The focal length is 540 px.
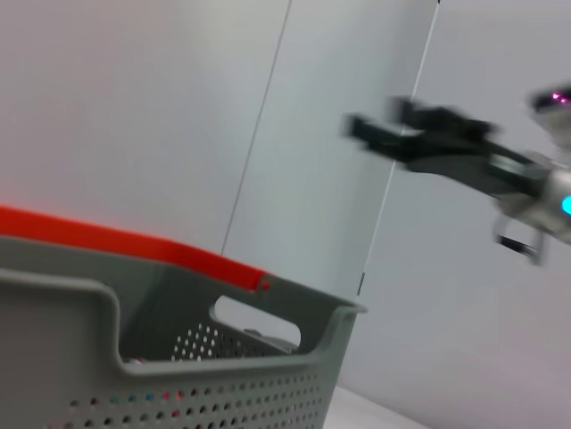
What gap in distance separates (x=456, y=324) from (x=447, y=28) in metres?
0.52

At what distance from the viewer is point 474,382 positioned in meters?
0.87

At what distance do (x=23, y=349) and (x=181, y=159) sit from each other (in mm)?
389

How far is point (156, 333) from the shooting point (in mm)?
567

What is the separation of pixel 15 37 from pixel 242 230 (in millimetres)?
343

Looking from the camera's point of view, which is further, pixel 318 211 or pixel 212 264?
pixel 318 211

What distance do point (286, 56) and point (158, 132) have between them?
0.726 ft

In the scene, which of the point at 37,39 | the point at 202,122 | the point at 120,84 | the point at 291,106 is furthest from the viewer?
the point at 291,106

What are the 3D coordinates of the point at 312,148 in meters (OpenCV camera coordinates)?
(0.047, -0.099, 0.775)

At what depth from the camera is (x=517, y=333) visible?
852 millimetres

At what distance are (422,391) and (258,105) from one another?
55.4cm

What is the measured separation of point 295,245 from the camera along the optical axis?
2.597ft

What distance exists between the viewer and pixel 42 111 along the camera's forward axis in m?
0.46

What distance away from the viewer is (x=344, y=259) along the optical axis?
917 millimetres

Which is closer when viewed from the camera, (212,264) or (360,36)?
(212,264)

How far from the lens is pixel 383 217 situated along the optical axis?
984mm

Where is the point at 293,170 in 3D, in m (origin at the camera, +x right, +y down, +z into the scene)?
(0.018, -0.066, 0.748)

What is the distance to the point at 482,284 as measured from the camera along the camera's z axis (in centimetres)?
88.7

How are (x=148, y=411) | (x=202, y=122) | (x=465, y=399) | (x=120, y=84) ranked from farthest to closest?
(x=465, y=399)
(x=202, y=122)
(x=120, y=84)
(x=148, y=411)

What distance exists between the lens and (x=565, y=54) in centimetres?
88.3

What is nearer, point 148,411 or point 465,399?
point 148,411

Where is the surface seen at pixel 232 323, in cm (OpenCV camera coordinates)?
(-6.3, 14.0, 72.1)

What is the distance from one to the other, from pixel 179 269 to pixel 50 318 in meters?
0.36
